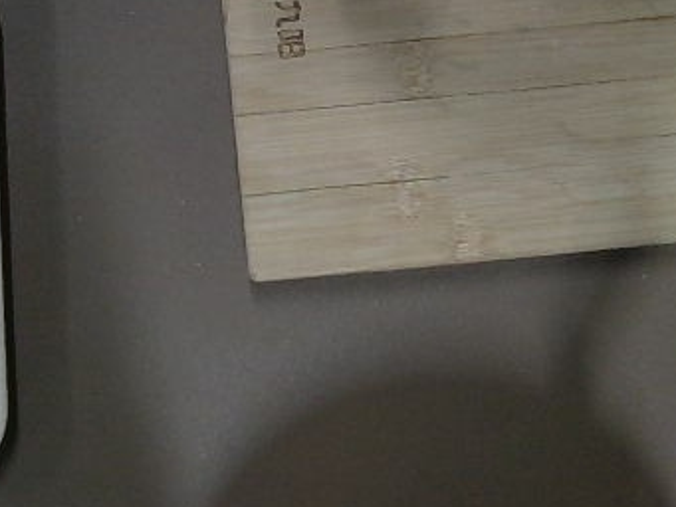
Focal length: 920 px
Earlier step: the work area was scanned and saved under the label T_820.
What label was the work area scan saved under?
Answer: The scan was saved under the label T_820.
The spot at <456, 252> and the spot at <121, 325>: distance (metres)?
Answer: The Euclidean distance from the spot at <456, 252> to the spot at <121, 325> measures 0.134 meters.
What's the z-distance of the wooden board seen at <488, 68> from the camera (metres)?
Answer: From the viewpoint of this photo, the wooden board seen at <488, 68> is 0.352 meters away.
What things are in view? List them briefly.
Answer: wooden board, grey surface, dark-edged object at left
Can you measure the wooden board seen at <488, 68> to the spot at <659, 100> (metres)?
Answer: The straight-line distance between the wooden board seen at <488, 68> and the spot at <659, 100> is 0.066 meters.
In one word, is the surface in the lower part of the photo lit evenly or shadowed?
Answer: Shadowed
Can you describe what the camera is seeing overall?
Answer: A pale wooden board with visible grain and dark seams lies on a plain grey surface, reaching out of view at the top and right. A dark-edged object with a light inside shows at the left edge, and a soft shadow falls across the bottom.
